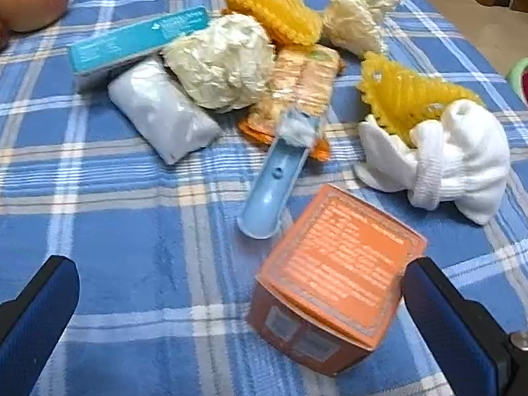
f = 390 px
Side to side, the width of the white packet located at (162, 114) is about 3.1 centimeters.
